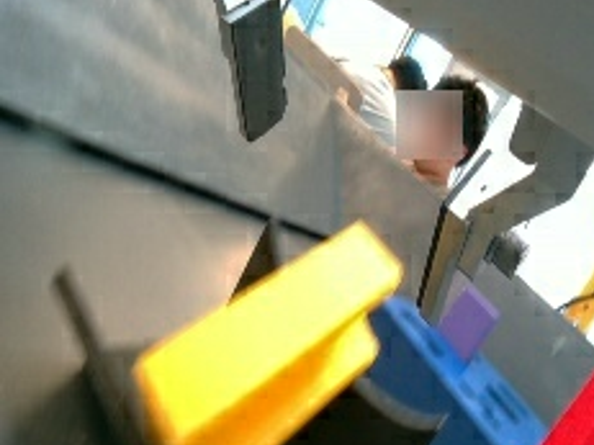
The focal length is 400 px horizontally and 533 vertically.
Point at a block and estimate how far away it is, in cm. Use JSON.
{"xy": [219, 394], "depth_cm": 12.4}
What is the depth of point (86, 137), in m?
0.300
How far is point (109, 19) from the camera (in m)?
0.330
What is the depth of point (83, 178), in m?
0.282
